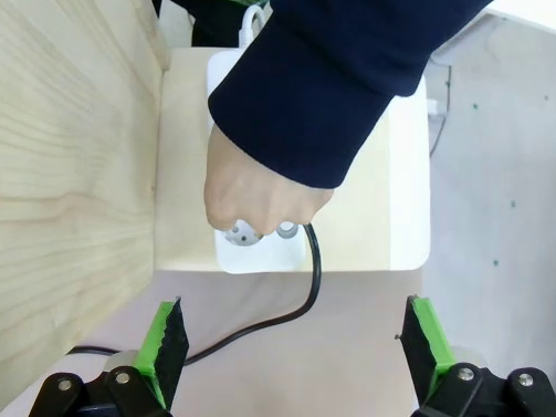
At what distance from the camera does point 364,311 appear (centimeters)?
40.4 centimeters.
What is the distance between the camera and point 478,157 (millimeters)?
1408 millimeters.
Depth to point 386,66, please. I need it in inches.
7.1 inches.
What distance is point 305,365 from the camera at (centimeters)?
39.6 centimeters.
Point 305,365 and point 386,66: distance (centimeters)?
31.7 centimeters.
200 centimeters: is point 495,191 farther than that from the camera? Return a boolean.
False
